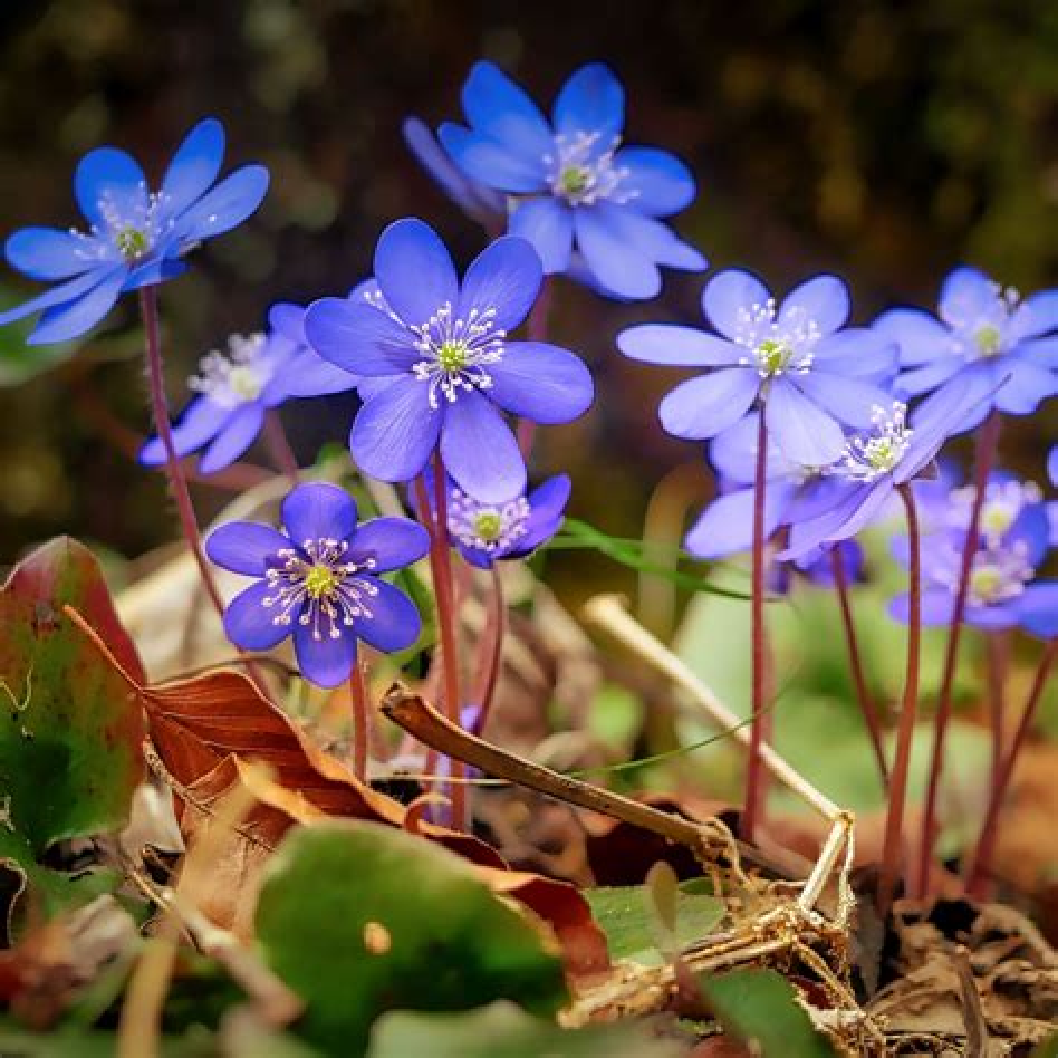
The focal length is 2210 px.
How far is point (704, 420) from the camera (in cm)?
23.0
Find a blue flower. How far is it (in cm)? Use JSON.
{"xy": [447, 362], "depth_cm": 22.1}
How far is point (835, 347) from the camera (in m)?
0.240
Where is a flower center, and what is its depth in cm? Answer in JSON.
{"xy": [318, 588], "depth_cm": 22.5}
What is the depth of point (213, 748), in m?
0.221
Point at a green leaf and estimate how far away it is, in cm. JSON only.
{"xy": [637, 556], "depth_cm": 26.9}
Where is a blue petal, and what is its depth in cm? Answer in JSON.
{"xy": [677, 347], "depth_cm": 23.7}
